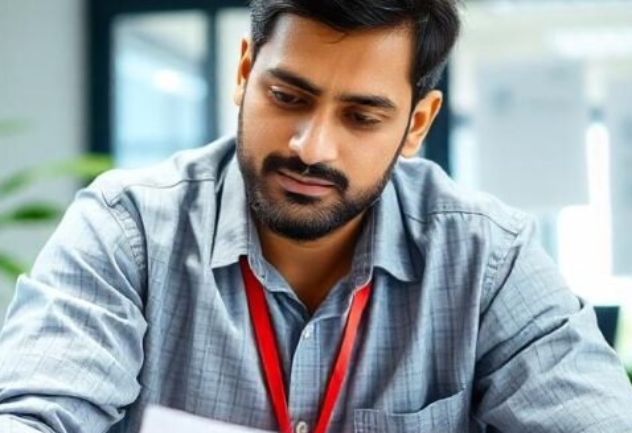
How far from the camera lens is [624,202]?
5.73 m

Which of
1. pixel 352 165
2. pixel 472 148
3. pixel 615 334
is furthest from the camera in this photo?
pixel 472 148

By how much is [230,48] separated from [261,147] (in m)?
4.67

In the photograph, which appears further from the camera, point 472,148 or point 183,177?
point 472,148

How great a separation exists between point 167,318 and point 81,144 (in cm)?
485

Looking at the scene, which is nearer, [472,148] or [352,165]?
[352,165]

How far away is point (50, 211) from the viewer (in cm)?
488

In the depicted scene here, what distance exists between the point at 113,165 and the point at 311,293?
380cm

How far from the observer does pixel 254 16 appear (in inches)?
70.2

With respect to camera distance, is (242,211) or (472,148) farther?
(472,148)

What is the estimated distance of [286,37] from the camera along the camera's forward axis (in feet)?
5.64

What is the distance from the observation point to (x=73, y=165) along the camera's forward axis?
4888 mm

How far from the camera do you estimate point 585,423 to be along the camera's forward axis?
1.62 meters

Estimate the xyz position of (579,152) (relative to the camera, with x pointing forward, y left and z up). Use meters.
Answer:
(5.72, -0.85, 0.21)

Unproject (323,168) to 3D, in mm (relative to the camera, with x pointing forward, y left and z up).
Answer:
(1690, -7, 46)

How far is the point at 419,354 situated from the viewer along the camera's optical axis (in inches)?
67.6

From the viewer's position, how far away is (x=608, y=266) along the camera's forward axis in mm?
5682

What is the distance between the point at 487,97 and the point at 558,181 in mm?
387

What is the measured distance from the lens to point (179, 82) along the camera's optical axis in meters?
6.47

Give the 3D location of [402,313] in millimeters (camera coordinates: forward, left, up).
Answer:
(1752, -85, -96)

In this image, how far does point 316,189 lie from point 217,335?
173 millimetres

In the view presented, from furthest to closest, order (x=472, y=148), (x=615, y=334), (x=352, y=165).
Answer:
(x=472, y=148) → (x=615, y=334) → (x=352, y=165)

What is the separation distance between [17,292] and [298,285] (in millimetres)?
313
